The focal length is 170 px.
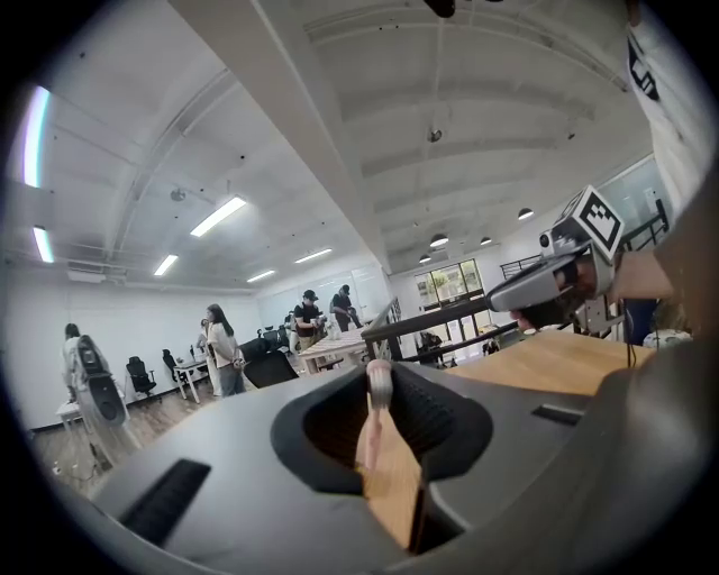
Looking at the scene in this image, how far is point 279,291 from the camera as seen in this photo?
579.7 centimetres

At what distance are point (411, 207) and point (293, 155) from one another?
11.671 ft

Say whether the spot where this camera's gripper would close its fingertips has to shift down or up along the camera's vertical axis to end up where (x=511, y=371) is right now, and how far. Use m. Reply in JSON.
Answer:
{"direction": "down", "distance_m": 0.294}

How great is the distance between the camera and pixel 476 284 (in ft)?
20.413

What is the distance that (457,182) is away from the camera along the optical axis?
3911 mm

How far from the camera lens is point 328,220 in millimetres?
4496

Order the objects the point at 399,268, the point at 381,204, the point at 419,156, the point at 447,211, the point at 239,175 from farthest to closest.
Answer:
the point at 399,268 > the point at 447,211 > the point at 381,204 > the point at 419,156 > the point at 239,175

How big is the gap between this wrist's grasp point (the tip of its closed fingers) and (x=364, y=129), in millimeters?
3165

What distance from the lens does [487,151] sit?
106.81 inches

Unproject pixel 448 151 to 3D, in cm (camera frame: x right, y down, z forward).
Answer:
(169.8, -280.4, 275.4)

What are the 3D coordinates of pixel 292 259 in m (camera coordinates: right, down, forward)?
(-2.667, -0.948, 5.795)

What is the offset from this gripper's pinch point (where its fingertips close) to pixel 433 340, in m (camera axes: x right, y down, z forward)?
(3.204, 2.598, 7.582)

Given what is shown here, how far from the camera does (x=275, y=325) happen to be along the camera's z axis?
5630 mm

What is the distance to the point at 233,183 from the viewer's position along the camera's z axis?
216.3cm

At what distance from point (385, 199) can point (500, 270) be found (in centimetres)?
605.0

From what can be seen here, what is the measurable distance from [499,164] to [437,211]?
7.750 ft

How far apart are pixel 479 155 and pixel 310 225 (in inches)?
181.54

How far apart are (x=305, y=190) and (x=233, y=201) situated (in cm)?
167.4

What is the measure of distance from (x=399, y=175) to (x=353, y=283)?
3489 mm

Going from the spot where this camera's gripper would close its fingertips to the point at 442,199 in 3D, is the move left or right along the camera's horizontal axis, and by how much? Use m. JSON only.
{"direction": "right", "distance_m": 2.230}

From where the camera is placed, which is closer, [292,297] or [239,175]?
[239,175]

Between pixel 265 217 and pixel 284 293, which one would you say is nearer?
pixel 265 217

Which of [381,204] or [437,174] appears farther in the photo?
[381,204]

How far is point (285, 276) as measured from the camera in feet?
19.195

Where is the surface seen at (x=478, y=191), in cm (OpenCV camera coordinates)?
(340.6, -290.7, 424.8)

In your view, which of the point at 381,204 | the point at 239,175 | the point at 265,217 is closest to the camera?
the point at 239,175

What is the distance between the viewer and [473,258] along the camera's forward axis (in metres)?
6.515
